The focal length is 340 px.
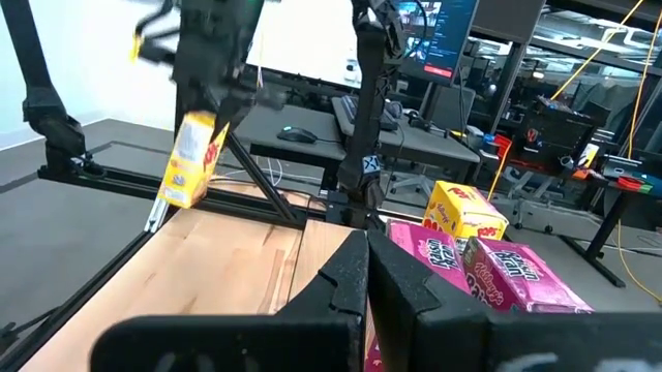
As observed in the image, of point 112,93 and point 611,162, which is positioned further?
point 112,93

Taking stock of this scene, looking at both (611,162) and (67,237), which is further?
(611,162)

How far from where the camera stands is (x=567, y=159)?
7.254 ft

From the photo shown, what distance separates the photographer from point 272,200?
27.25 inches

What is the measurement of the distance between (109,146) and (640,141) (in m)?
5.449

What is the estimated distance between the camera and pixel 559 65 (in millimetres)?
3482

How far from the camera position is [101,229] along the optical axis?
1968 mm

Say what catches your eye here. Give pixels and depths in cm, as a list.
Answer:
- table (212, 253): 57.7 cm

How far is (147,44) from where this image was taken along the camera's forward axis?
40.1 cm

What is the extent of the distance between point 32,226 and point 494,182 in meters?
2.943

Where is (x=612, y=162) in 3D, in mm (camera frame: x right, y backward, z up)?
(2064, -2495, 180)

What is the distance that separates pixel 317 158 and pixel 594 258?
317.8 cm

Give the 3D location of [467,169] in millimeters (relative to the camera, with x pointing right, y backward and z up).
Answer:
(429, -1117, 56)

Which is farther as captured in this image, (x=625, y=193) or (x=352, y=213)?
(x=625, y=193)

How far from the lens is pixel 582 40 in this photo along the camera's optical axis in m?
3.410

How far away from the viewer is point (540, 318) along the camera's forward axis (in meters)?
0.036

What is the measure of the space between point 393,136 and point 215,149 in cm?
74.7

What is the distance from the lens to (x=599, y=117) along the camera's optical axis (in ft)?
6.881
